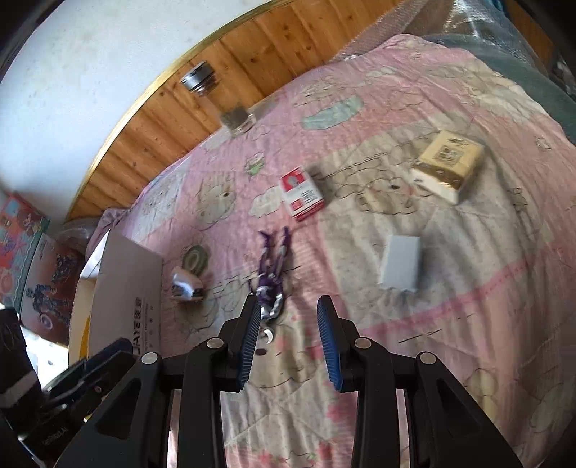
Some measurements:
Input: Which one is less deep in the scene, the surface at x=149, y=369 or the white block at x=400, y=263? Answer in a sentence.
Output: The surface at x=149, y=369 and the white block at x=400, y=263 differ in depth, and the closer of them is the surface at x=149, y=369.
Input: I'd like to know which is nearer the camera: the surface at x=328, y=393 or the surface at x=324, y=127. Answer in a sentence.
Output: Looking at the surface at x=328, y=393 and the surface at x=324, y=127, the camera sits closer to the surface at x=328, y=393.
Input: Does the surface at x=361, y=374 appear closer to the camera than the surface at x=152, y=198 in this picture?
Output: Yep.
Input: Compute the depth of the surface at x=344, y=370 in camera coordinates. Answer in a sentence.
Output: Seen from the camera, the surface at x=344, y=370 lies at a depth of 65 mm.
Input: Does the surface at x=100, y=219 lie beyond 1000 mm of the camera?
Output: Nope.
